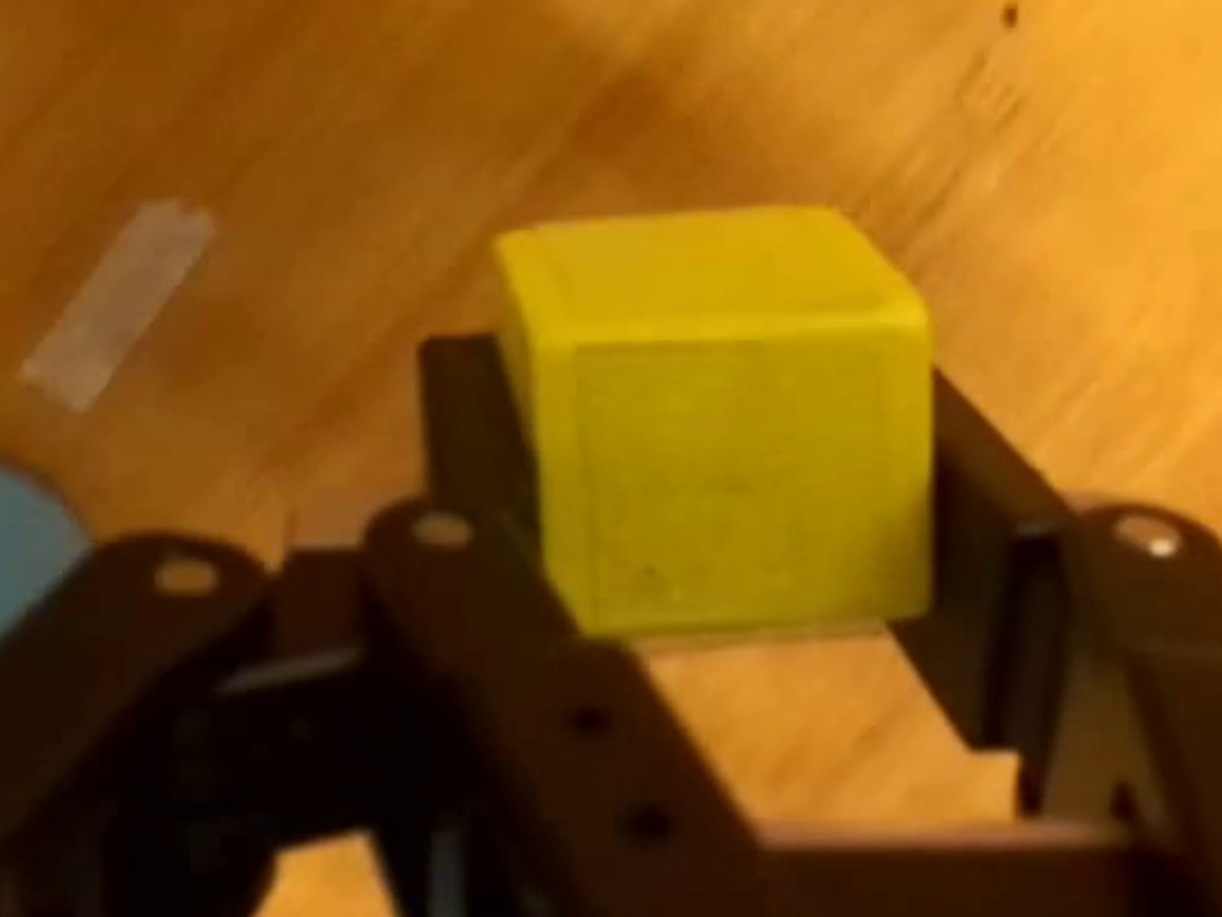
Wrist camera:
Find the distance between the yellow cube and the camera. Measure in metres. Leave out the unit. 0.146
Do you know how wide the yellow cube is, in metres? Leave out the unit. 0.034
